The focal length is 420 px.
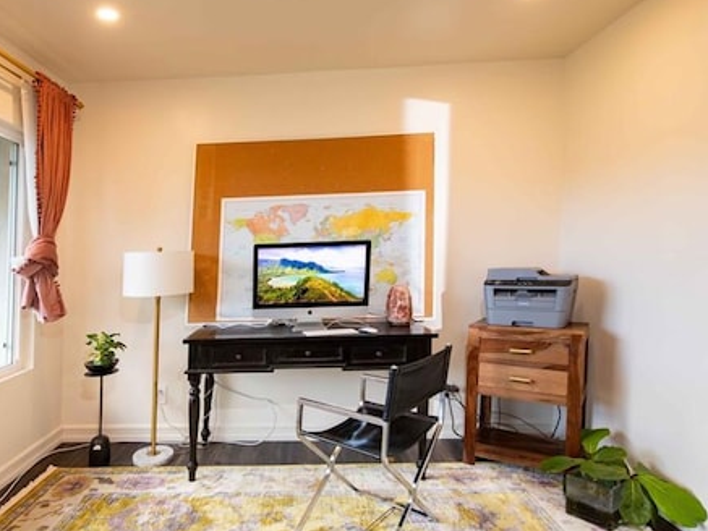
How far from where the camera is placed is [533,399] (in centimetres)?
247

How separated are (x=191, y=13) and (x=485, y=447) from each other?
2894mm

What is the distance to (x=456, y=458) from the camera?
263 centimetres

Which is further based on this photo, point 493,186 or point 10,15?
point 493,186

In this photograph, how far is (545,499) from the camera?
7.27ft

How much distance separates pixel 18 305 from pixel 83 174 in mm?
996

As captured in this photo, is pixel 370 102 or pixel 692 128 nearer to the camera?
pixel 692 128

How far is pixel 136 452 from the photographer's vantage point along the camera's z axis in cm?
244

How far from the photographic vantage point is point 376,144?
9.64ft

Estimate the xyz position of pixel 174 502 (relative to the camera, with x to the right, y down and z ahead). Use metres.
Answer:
(-0.92, 1.21, 1.94)

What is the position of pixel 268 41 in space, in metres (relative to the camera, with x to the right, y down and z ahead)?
(-0.52, -1.29, 2.47)

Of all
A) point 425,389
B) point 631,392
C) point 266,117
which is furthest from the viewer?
point 266,117

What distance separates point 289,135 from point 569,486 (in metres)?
2.57

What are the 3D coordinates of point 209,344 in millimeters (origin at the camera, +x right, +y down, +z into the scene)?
(-801, 432, 2185)

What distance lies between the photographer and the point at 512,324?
258 cm

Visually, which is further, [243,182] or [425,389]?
[243,182]

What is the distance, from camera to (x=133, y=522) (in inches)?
69.3

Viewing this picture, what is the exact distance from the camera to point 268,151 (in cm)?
285

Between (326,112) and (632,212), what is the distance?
1.87m

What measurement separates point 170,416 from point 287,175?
186 centimetres

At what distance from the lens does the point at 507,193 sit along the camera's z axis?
3.03 metres

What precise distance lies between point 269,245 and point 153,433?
142 cm

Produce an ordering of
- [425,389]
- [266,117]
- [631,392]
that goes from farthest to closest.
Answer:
[266,117], [631,392], [425,389]
